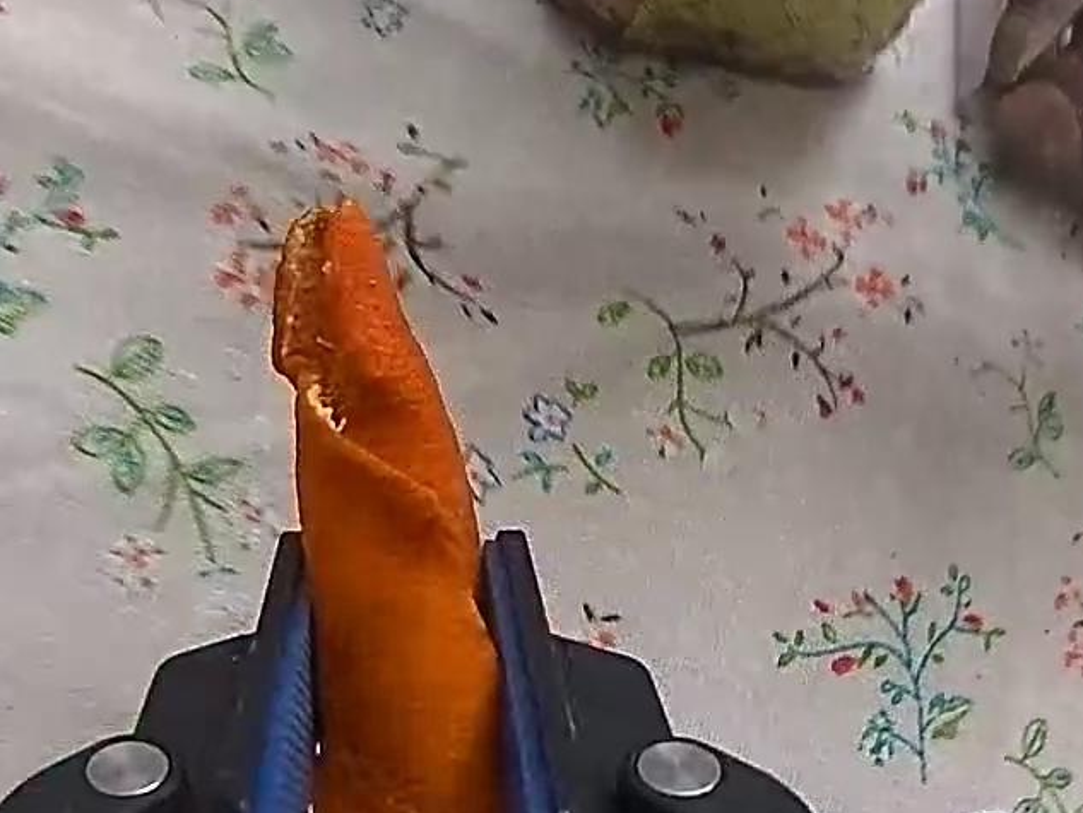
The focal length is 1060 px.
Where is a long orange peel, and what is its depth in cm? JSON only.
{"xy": [390, 541], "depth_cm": 9.8}
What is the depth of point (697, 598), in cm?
18.6
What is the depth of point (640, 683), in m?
0.09
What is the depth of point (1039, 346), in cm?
22.5
